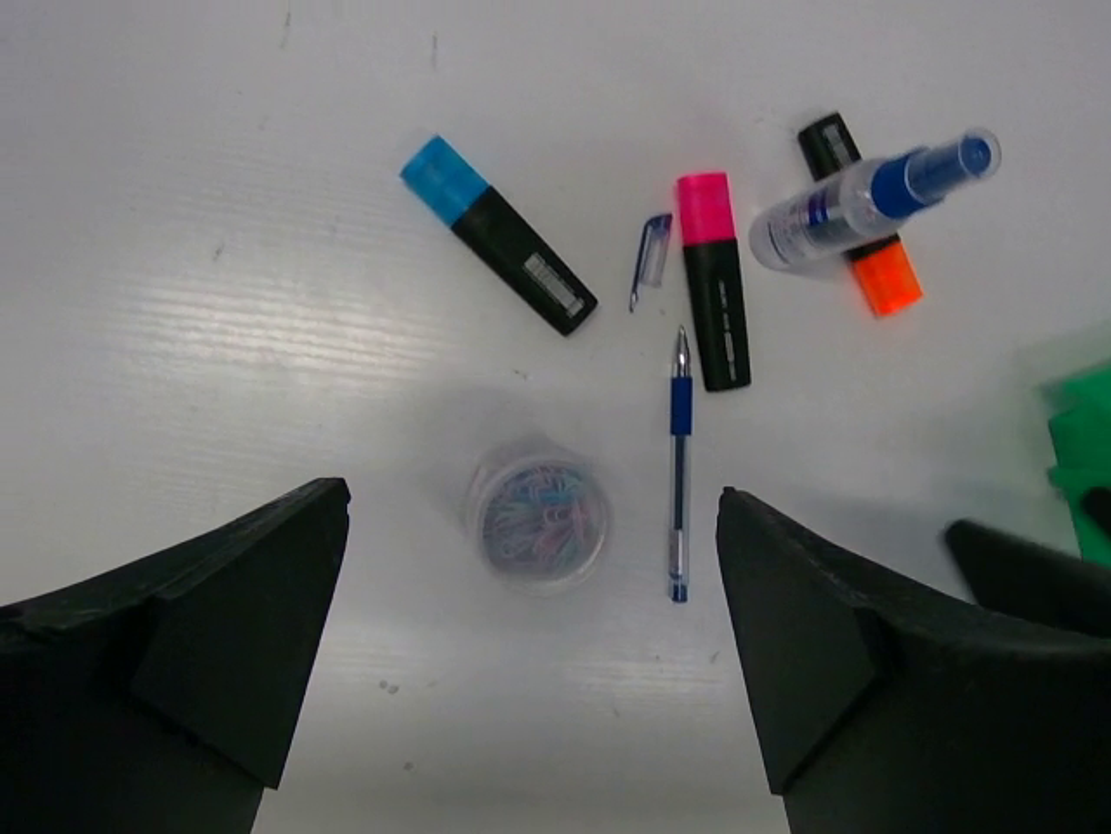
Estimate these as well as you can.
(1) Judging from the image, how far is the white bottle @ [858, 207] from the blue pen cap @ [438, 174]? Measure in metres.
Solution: 0.174 metres
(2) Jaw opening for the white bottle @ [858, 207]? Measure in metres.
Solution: 0.030 metres
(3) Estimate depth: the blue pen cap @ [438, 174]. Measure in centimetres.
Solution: 29.6 centimetres
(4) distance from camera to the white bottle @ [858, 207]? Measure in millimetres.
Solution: 265 millimetres
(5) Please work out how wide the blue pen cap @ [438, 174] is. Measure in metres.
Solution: 0.032 metres
